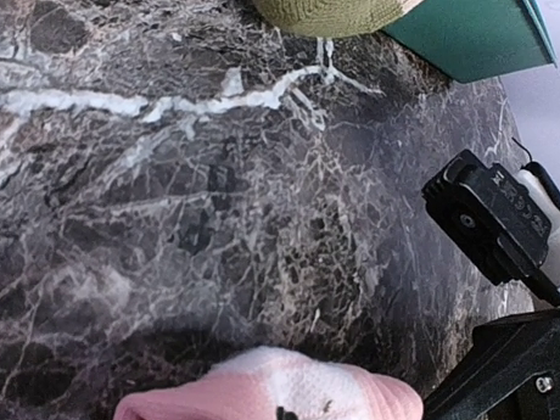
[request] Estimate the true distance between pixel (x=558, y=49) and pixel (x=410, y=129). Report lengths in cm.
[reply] 42.2
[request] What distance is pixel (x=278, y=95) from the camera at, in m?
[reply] 0.147
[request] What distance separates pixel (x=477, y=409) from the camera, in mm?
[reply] 123
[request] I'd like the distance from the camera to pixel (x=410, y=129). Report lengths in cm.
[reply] 22.3
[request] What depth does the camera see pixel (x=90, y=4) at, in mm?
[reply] 98
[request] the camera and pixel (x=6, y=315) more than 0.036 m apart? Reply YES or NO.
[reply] YES
